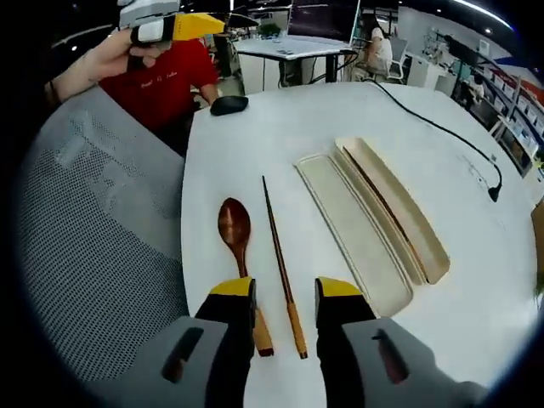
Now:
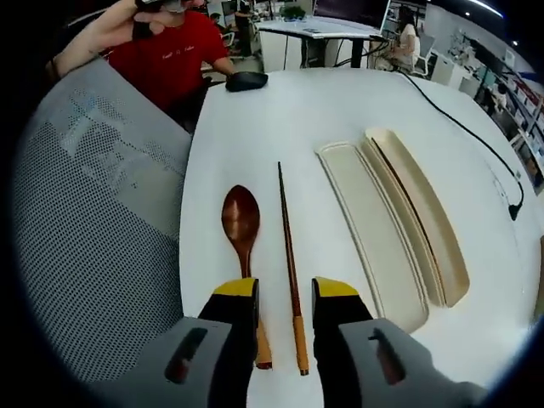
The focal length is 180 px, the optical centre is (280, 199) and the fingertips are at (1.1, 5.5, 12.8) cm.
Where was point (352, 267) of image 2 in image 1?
[336, 262]
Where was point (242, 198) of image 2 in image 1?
[234, 208]
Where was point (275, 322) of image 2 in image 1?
[272, 311]
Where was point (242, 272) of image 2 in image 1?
[240, 271]
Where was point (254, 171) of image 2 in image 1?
[242, 185]
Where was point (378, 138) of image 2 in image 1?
[349, 146]
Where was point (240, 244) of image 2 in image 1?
[235, 247]
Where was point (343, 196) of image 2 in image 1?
[321, 201]
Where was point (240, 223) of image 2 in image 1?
[234, 229]
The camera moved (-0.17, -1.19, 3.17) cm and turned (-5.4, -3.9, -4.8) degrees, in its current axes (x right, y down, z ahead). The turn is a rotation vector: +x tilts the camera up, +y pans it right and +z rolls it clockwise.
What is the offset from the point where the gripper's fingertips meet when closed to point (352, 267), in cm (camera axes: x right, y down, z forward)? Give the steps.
Match in image 1: (336, 262)
Lens distortion: too large to triangulate
Estimated depth ≈ 15.1 cm
Right of the camera ≈ 6.7 cm
Down from the camera ≈ 6.3 cm
Offset = (right, down, depth) - fingertips = (6.7, 6.3, 15.1) - (1.1, 5.5, 12.8) = (5.6, 0.8, 2.3) cm
Between the fingers? no
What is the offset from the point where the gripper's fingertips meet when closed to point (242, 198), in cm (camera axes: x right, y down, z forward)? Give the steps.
Match in image 1: (234, 208)
Lens distortion: small
Corrected for the turn = (234, 208) rotated by (5.4, 3.9, 4.8) degrees = (247, 188)
Shift in y = 188 - 198 = -10 px
Pixels from centre = 188 - 199 = -11 px
Depth = (focal length * move down - pixels from centre * move ahead) / shift = (180 * (-1.19) - (-11) * 3.17) / (-10) = (-214.2 - (-34.87)) / (-10) = -179.33 / (-10) = 17.9 cm
Right of the camera = (x - centre x) * depth / focal length = (242 - 280) * 17.9 / 180 = -3.8 cm
Down from the camera = (y - centre y) * depth / focal length = (198 - 199) * 17.9 / 180 = -0.1 cm
Offset = (right, down, depth) - fingertips = (-3.8, -0.1, 17.9) - (1.1, 5.5, 12.8) = (-4.9, -5.6, 5.1) cm
Between the fingers? no
